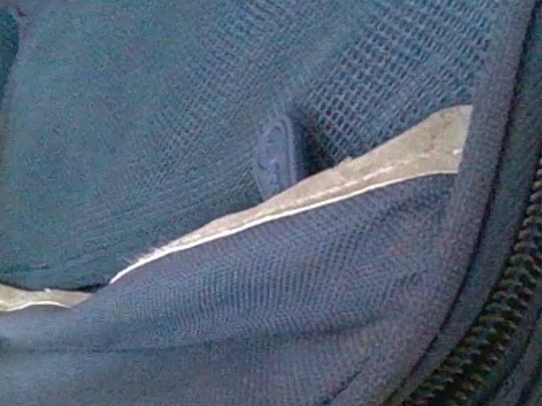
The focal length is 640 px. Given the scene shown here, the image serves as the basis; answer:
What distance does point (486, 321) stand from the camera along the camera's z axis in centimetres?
9.2

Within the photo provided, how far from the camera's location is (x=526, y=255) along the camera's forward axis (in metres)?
0.093

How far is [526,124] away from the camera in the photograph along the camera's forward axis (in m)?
0.096

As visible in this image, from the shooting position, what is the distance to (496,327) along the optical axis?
93 millimetres

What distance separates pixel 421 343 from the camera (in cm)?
9.0

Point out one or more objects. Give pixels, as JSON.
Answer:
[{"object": "navy student bag", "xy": [254, 115]}]
